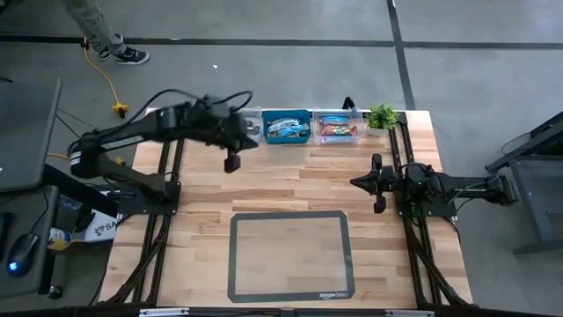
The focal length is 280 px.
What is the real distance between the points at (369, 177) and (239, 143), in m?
0.427
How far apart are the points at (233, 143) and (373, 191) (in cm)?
46.3
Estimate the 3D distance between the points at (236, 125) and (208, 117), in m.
0.082
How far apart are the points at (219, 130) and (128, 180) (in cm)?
33.8
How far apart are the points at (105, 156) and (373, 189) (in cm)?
75.8
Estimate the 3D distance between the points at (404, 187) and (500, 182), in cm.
27.9
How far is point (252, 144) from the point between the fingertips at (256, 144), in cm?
2.2
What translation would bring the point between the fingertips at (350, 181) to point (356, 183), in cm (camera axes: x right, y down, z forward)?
1.6, 0.4, -1.4
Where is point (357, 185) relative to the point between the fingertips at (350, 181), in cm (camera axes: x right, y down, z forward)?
2.1, 1.1, -0.6
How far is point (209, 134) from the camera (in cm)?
68.1
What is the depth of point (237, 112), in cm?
69.3
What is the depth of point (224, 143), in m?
0.714
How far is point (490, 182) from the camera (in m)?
0.836
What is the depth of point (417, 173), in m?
0.788
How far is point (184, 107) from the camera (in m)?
0.638
